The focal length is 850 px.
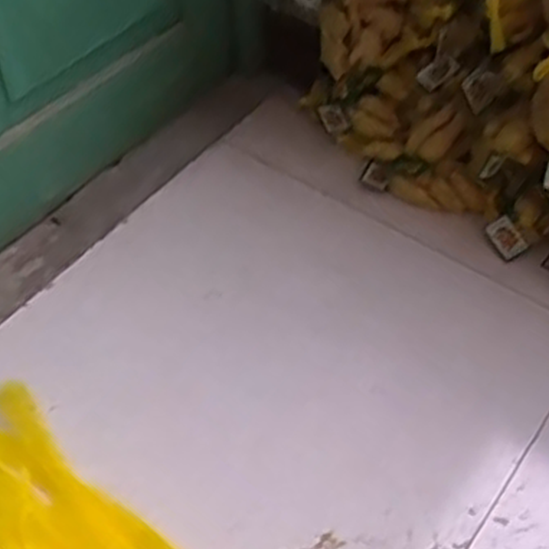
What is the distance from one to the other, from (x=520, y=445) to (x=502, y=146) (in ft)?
1.57

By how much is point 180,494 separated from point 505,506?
0.38m

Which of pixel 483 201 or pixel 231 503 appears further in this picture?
pixel 483 201

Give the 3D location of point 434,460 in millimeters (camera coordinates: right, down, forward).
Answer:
(190, 221, 996)

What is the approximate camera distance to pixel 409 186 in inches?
52.37

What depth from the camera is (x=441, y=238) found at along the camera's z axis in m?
1.25

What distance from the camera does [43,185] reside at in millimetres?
1277

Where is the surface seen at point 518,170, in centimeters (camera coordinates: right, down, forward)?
(35.4, -14.9, 124.8)

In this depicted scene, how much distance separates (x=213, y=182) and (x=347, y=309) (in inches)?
13.01

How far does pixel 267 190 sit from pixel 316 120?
18.8 cm

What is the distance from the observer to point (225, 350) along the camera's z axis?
1120 millimetres

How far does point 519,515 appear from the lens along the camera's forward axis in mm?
950

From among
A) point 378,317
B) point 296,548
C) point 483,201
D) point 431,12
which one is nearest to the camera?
point 296,548

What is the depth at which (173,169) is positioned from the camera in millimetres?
1364

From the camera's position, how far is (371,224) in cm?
128.0

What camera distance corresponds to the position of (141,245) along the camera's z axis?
48.71 inches

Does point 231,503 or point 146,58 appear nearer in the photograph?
point 231,503

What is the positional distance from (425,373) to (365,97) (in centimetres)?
56.8

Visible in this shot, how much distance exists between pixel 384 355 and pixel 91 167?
22.44 inches

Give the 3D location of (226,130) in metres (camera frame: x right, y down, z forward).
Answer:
(-0.077, -0.234, 1.434)

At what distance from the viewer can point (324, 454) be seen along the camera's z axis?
1.00 m

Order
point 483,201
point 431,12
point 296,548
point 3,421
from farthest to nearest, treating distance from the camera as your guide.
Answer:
point 431,12
point 483,201
point 3,421
point 296,548
